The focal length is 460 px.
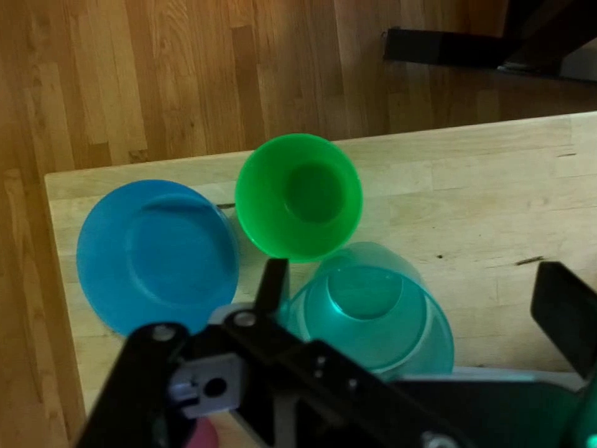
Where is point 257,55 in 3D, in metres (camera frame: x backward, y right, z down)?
(-1.225, -0.107, -0.450)

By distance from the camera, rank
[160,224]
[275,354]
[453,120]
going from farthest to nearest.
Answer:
1. [453,120]
2. [160,224]
3. [275,354]

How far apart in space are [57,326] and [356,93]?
110.0 centimetres

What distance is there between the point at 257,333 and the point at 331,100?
115.8 cm

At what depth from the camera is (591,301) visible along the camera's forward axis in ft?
0.399

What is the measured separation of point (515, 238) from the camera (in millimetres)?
334

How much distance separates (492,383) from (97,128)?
140.5 centimetres

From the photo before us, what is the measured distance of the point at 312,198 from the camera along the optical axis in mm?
351

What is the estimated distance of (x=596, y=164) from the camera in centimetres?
31.9

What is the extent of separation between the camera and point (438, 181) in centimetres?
33.7

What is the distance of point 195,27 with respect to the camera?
4.079 feet

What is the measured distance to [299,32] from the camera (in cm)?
119.9

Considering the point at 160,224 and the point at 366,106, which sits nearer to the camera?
the point at 160,224

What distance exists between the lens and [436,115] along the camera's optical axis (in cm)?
117.2

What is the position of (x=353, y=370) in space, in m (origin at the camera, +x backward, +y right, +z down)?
(-0.088, 0.011, 0.029)

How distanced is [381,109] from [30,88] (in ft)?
3.265

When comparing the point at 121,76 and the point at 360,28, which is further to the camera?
the point at 121,76

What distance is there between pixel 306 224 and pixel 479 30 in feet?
3.358

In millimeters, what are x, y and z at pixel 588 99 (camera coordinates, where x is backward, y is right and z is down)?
(-1114, 732, -315)

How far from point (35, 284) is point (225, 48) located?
88.7cm

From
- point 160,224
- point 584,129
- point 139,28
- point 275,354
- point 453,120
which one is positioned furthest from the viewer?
point 139,28

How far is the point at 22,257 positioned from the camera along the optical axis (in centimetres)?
139.6

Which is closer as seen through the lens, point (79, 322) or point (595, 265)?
point (595, 265)
